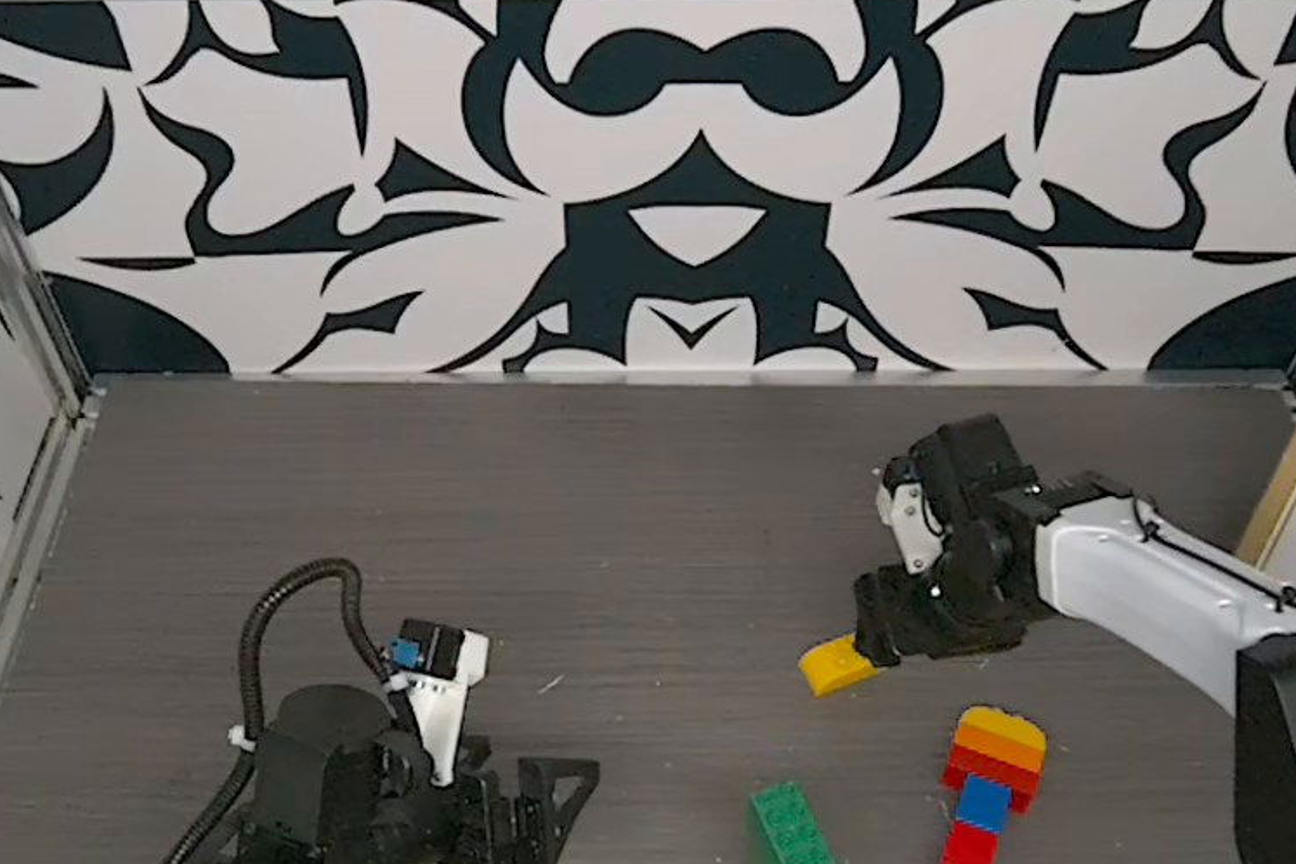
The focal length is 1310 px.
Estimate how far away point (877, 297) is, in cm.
121.3
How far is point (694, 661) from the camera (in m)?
1.035
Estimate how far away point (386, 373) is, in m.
1.266
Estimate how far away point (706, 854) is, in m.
0.933
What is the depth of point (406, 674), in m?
0.751
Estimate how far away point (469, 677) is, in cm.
77.1
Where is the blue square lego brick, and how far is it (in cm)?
(975, 807), 96.3 cm
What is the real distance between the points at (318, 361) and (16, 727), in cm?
43.1
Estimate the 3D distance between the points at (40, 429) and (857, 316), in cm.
78.8
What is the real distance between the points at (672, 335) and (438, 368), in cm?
22.9
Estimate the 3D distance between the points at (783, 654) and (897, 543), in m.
0.146
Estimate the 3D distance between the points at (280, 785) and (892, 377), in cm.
79.6
